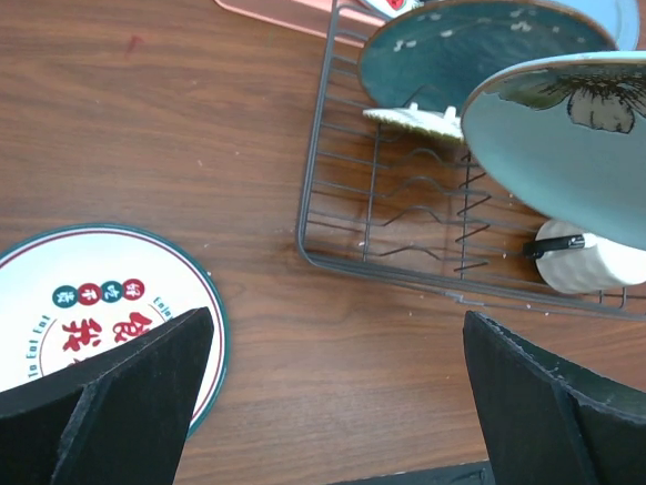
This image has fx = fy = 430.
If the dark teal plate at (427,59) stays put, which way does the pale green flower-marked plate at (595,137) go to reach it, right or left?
left
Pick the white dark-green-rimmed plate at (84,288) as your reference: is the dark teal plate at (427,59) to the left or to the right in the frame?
right
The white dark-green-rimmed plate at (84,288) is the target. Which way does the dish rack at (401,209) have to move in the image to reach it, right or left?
left
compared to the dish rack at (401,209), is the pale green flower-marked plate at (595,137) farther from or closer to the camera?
closer
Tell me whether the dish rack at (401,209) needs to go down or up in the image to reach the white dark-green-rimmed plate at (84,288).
down
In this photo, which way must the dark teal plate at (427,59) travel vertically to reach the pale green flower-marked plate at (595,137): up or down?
down
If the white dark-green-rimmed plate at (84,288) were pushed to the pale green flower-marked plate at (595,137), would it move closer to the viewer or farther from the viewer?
closer
